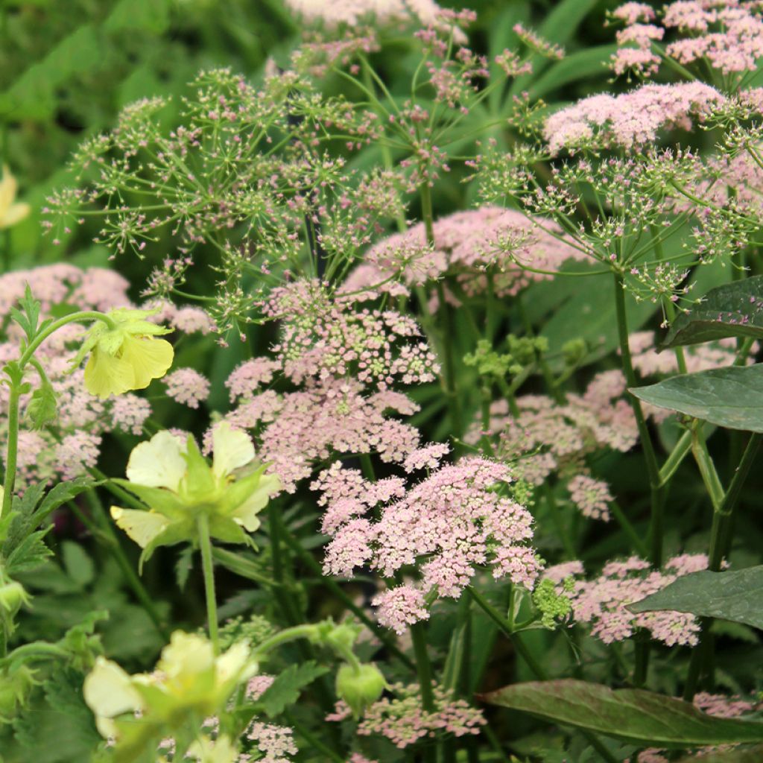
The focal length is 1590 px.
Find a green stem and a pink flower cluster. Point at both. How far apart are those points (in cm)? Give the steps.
Green stem: at (643, 431), depth ≈ 47.3 cm
Pink flower cluster: at (465, 254), depth ≈ 51.9 cm
Gap in the image plane ≈ 7.6 cm
Depth gap = 51.9 - 47.3 = 4.6 cm
Distance = √(gap in the image plane² + depth gap²) = √(7.6² + 4.6²) = 8.9 cm
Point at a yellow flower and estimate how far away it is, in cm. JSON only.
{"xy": [194, 489], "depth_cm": 36.5}
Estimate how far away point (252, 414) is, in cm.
47.9
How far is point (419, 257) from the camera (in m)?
0.490
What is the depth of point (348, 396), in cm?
47.4
